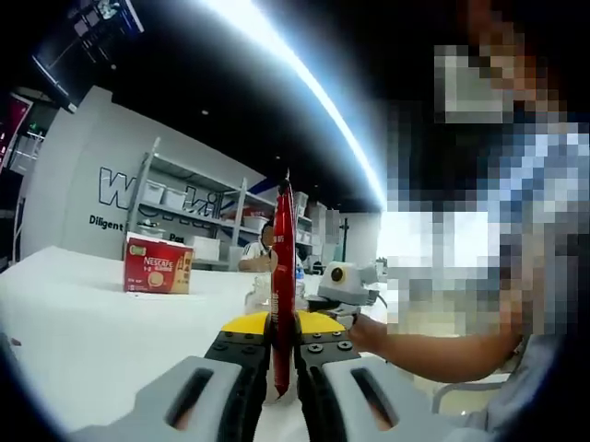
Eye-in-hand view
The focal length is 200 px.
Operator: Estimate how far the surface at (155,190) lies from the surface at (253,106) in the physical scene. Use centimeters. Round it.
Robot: 162
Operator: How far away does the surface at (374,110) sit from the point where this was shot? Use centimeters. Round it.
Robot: 207
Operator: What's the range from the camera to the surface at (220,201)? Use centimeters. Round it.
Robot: 322
